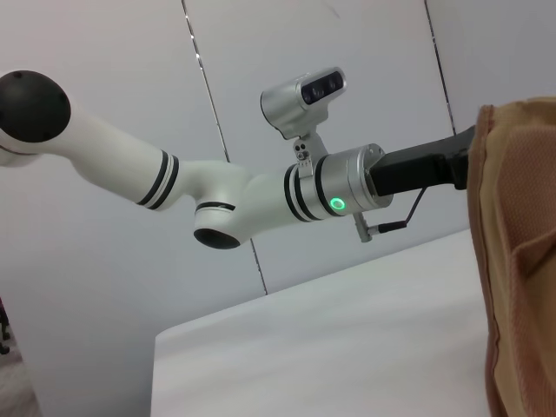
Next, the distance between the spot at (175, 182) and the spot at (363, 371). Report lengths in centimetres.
26.4
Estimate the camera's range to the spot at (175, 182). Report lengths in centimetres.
53.8
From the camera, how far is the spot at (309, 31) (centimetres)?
87.2
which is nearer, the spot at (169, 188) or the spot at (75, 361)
spot at (169, 188)
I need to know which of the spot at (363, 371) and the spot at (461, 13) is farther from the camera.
spot at (461, 13)
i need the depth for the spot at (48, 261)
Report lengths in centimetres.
82.5
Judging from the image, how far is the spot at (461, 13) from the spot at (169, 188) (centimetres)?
57.4
